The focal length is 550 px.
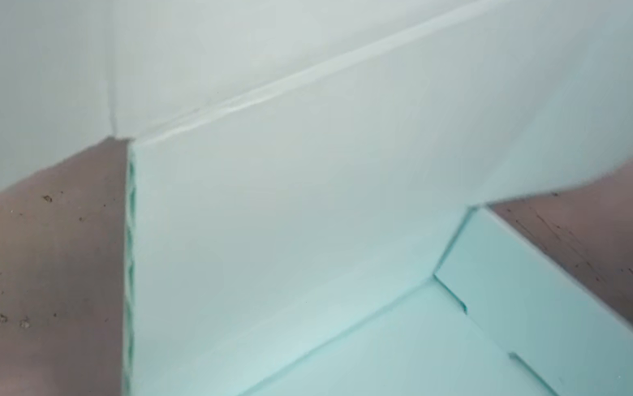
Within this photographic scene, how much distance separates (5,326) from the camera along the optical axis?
0.18 m

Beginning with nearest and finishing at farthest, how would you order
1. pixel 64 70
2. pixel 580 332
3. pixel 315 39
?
pixel 64 70 → pixel 315 39 → pixel 580 332

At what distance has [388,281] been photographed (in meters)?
0.22

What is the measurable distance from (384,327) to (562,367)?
0.183 ft

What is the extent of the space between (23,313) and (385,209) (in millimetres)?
129

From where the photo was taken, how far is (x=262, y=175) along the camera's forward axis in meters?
0.11

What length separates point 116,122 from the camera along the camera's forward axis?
0.247ft

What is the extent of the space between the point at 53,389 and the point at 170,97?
0.14 m

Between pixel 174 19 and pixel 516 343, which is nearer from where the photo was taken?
pixel 174 19

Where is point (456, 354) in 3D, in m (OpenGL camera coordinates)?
(0.047, -0.054, -0.242)

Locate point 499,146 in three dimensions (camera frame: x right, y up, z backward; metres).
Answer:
(0.048, 0.015, -0.185)

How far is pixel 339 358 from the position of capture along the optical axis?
0.740 ft

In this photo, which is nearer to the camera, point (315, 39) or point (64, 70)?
point (64, 70)

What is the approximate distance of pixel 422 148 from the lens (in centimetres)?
15.4

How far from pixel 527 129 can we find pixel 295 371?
0.350ft

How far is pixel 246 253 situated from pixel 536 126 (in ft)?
0.34

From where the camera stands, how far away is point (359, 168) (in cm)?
13.9

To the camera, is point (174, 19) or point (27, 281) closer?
point (174, 19)

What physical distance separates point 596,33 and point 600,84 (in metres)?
0.02

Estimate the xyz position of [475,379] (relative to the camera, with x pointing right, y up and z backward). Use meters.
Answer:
(0.052, -0.061, -0.240)

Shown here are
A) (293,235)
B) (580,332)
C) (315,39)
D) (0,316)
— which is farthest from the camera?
(580,332)

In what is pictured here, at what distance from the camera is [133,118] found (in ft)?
0.25

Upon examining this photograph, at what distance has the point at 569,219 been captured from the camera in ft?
1.01
